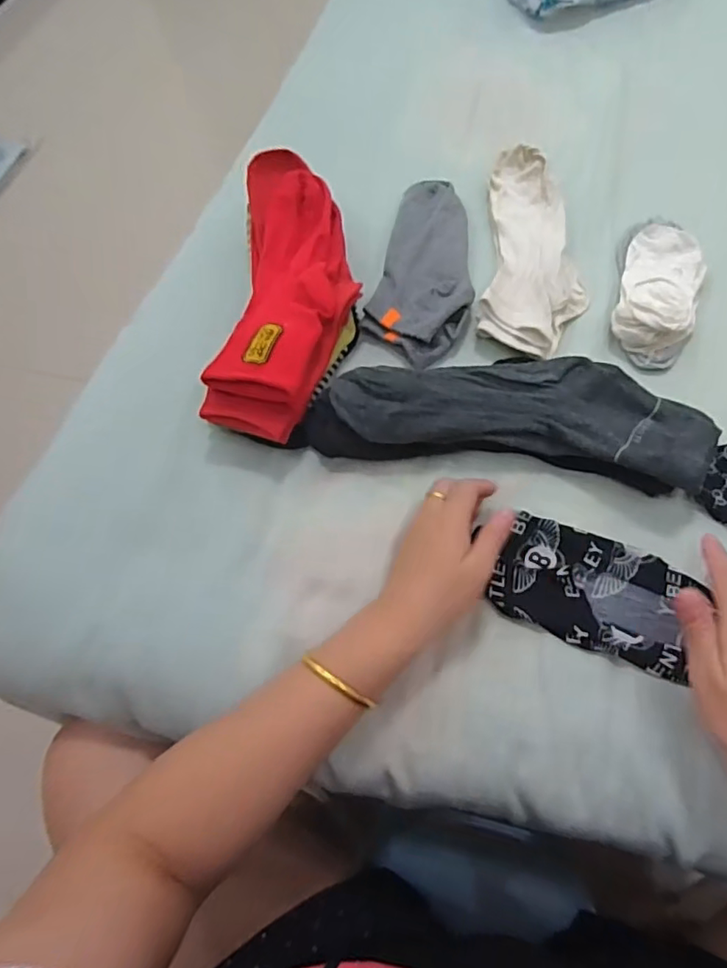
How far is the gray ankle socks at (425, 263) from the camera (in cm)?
54.6
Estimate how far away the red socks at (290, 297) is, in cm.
50.0
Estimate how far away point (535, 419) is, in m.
0.430
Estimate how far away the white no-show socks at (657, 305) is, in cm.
53.4
